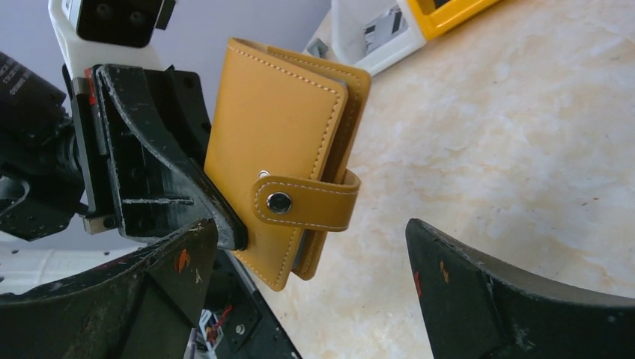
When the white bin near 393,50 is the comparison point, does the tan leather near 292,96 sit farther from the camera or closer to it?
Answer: closer
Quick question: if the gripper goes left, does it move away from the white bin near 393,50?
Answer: yes
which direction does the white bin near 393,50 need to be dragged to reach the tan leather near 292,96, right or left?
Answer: left
